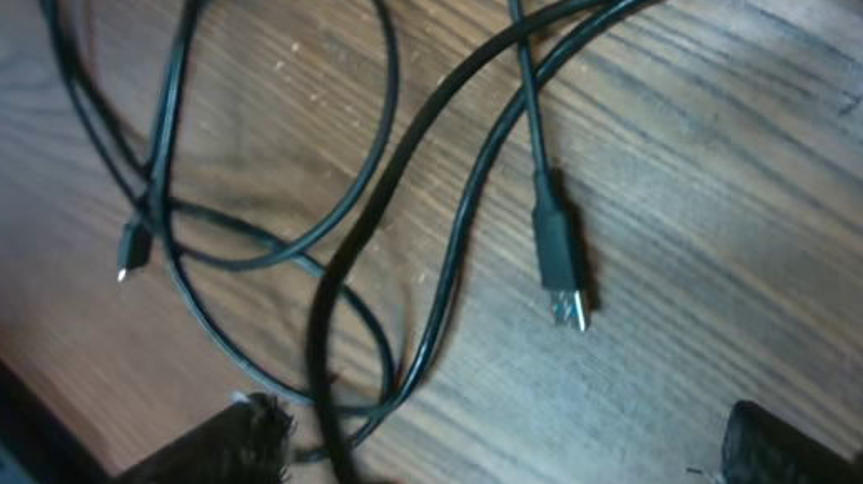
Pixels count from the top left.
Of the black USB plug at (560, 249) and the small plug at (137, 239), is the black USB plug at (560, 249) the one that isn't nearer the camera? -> No
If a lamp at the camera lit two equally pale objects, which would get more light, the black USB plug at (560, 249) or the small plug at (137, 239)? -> The black USB plug
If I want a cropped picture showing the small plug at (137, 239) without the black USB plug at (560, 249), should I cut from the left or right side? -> Right
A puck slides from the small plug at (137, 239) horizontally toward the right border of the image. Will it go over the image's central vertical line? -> Yes
